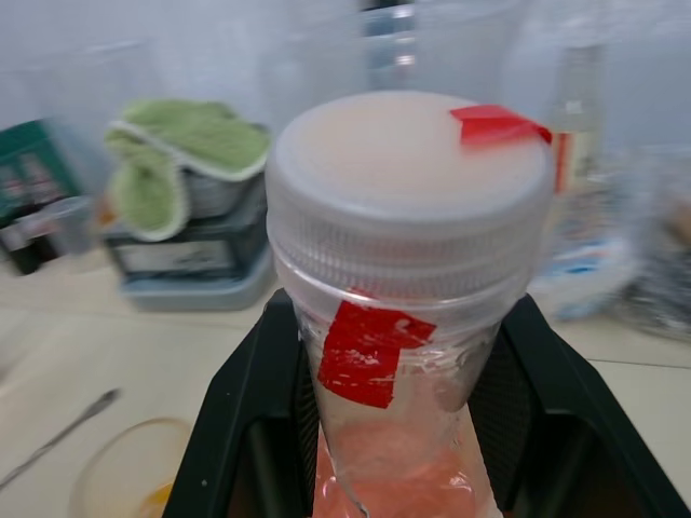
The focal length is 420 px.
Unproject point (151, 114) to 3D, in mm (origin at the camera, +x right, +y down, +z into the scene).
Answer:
(-207, -152, 455)

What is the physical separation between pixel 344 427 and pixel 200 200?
42.5 cm

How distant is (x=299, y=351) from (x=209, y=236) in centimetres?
42.7

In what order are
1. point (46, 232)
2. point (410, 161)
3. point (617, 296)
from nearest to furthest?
point (410, 161), point (617, 296), point (46, 232)

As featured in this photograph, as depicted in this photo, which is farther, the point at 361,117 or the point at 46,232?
the point at 46,232

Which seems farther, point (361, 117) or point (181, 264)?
point (181, 264)

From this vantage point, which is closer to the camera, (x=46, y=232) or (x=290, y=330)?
(x=290, y=330)

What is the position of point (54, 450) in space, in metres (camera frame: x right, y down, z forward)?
(-0.247, 0.167, 0.359)

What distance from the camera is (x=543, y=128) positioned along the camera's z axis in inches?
2.53

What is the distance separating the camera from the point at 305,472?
60 mm

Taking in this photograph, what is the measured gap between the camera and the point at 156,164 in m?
0.432

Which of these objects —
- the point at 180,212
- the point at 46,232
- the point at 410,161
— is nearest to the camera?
the point at 410,161

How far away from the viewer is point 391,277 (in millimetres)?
53

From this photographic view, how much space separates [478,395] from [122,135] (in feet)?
1.591

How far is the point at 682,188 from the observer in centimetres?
37.7

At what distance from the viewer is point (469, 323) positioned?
0.191 feet

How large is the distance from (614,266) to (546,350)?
1.024 ft

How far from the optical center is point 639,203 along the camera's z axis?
1.195 feet

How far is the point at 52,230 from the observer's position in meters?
0.578

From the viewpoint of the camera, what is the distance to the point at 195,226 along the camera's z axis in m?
0.465

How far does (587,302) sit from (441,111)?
0.343m

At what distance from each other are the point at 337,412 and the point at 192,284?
1.462 ft

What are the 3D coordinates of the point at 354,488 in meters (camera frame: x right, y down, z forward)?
(0.002, 0.051, 0.092)
